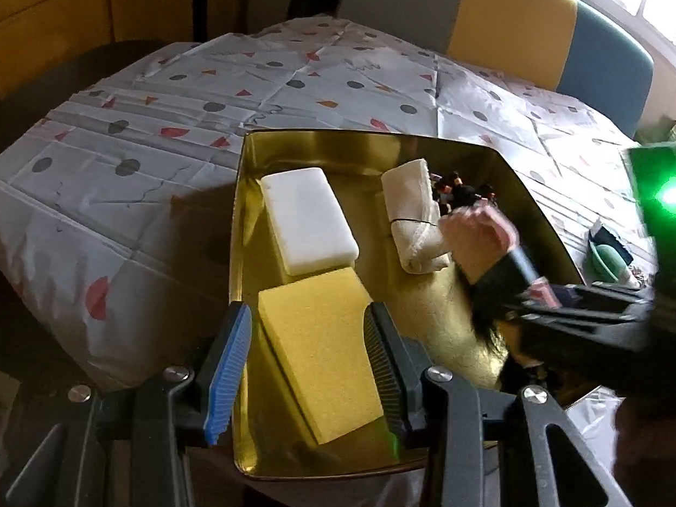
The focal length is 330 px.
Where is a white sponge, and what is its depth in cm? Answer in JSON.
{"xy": [306, 217], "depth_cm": 26.6}
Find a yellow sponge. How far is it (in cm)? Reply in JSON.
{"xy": [312, 317], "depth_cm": 19.7}
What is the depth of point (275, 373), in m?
0.199
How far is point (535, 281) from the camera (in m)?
0.175
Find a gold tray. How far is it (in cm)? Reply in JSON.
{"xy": [429, 308], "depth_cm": 24.4}
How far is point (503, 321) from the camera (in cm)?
16.5
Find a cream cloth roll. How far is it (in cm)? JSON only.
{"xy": [412, 210], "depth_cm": 27.4}
